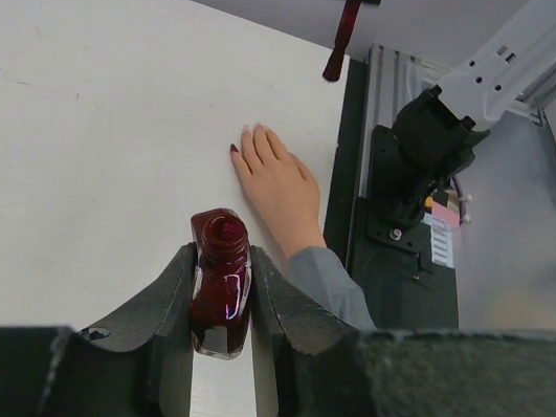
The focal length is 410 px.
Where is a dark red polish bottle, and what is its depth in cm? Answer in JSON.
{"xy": [220, 306], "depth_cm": 11.2}
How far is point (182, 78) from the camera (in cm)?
57.9
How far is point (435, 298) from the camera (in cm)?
47.2
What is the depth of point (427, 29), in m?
0.685
